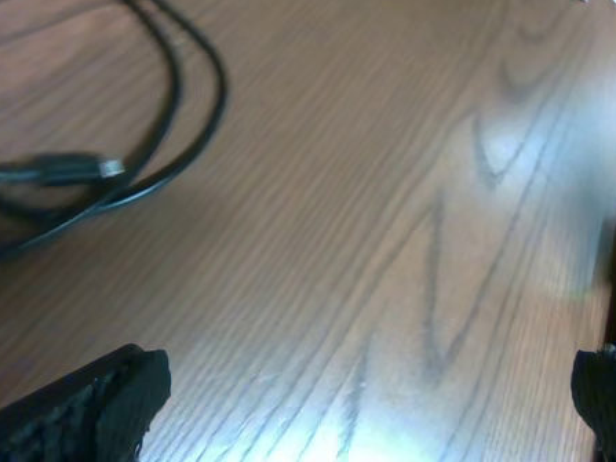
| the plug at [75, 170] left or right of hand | Left. |
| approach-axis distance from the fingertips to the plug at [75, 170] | 0.08 m. |
